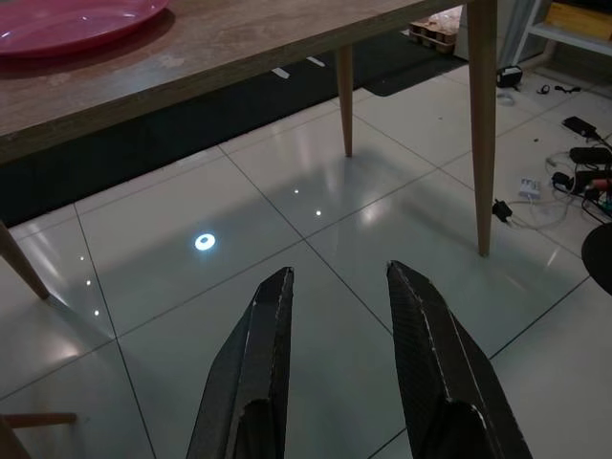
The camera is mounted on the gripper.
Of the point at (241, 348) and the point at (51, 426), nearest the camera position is the point at (241, 348).
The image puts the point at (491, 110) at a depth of 78.2 cm.
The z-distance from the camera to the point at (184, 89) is 32.5 cm.
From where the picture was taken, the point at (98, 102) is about 29.6 cm away.
